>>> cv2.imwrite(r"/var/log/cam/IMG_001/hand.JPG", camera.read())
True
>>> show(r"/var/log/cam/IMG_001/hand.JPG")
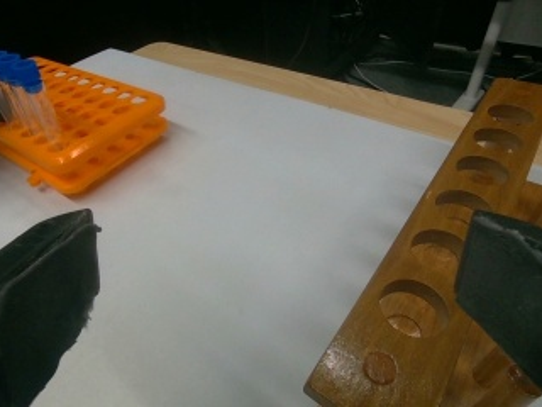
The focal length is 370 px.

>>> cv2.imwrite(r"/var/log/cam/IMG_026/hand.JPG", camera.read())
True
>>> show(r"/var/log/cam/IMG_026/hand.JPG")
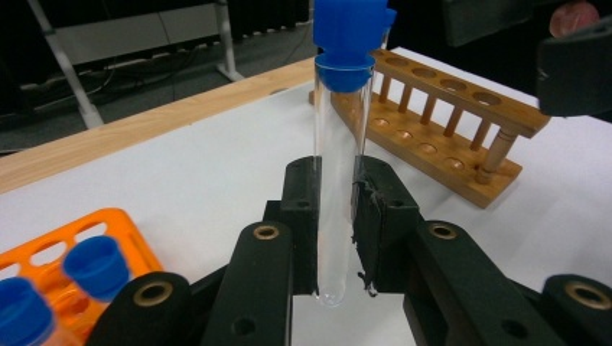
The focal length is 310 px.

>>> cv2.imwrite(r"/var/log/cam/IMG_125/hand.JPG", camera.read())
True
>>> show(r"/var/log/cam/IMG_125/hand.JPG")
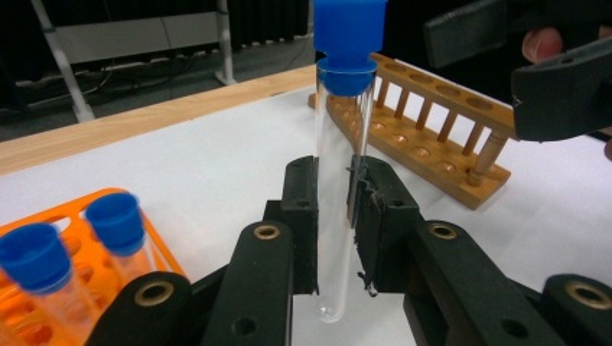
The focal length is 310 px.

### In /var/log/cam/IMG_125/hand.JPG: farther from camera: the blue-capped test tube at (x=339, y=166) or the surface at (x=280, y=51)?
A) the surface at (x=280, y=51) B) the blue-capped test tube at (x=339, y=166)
A

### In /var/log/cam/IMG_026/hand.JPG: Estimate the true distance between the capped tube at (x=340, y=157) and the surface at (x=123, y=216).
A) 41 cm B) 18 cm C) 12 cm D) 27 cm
B

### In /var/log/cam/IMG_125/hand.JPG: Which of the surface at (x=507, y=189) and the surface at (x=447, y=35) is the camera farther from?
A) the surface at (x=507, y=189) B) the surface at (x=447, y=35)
A

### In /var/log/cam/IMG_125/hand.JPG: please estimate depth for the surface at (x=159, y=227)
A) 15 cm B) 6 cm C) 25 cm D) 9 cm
C

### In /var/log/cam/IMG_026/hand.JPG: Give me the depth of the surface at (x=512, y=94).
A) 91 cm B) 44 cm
B

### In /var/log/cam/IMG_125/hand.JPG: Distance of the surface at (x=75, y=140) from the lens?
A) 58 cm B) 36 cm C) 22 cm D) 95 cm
B

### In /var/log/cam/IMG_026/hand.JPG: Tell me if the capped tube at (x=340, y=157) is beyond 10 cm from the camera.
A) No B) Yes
A

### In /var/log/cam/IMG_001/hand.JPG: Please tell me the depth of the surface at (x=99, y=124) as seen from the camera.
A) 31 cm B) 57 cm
A

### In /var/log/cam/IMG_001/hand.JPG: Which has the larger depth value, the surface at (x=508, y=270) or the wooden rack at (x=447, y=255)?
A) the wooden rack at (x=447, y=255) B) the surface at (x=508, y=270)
A

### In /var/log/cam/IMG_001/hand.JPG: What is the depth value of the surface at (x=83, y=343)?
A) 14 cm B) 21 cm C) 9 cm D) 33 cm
B

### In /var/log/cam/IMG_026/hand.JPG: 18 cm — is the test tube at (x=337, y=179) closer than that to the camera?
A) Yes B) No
A

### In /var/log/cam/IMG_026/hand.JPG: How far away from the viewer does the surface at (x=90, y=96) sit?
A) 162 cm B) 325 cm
A

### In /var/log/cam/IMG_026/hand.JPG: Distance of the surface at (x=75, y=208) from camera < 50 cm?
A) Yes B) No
A

